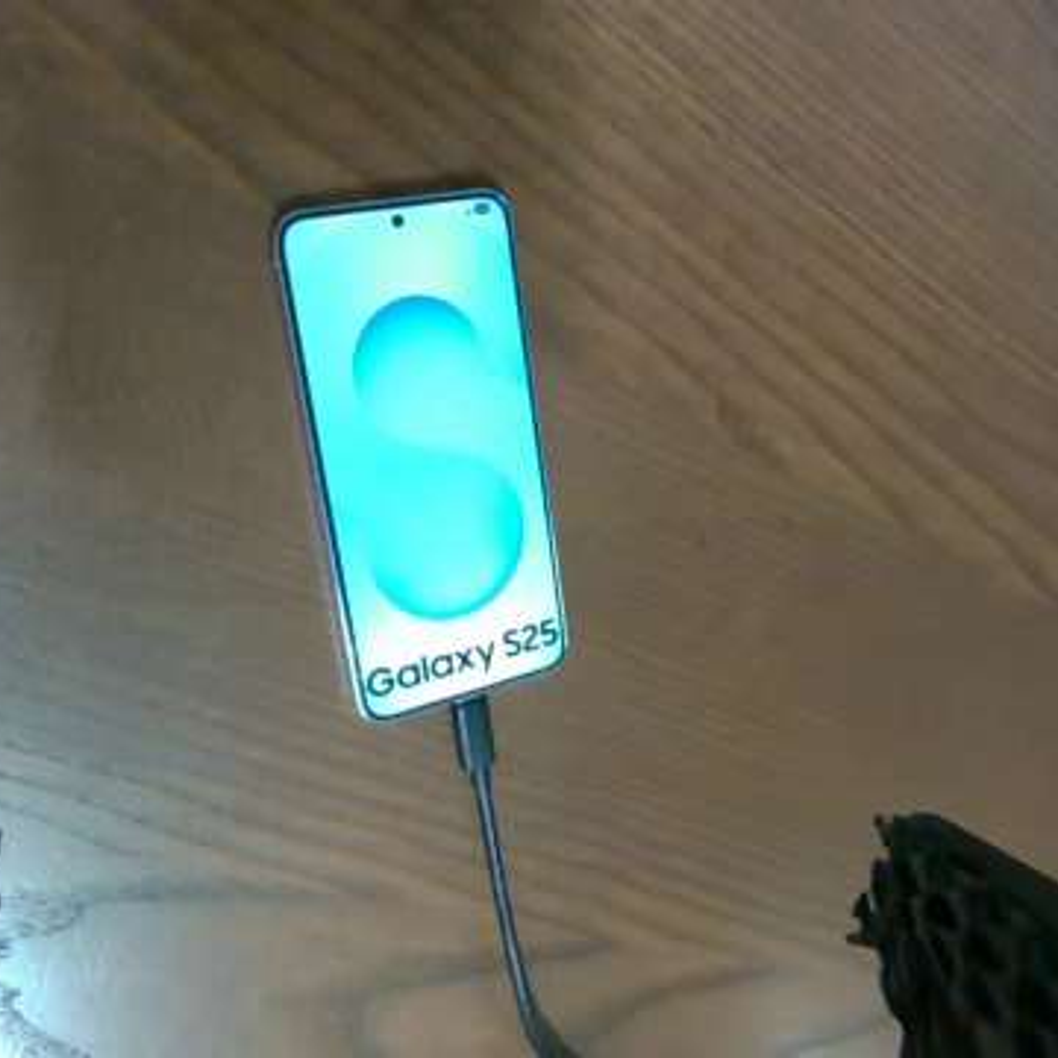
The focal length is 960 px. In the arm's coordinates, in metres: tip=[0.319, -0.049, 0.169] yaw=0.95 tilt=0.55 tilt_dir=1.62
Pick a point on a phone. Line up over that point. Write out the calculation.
Phone: pixel (401, 289)
Going straight down, the gripper lands at: (141, 579)
Gap right in the picture ≈ 0.070 m
Gap up in the picture ≈ 0.078 m
Picture right, in the arm's axes = (cos(yaw), sin(yaw)) = (cos(0.95), sin(0.95)) = (0.582, 0.813)
Picture up, in the arm's axes = (-sin(yaw), cos(yaw)) = (-0.813, 0.582)
Move = gap right · picture right + gap up · picture up = 0.070 · (0.582, 0.813) + 0.078 · (-0.813, 0.582) = (-0.023, 0.102) m
Target = tip + move = (0.319, -0.049) + (-0.023, 0.102) = (0.296, 0.053) m
Distance to move = √((-0.023)² + 0.102²) = 0.105 m
Lined up to begin with (within 0.02 m)? 0.105 ≥ 0.02, so no
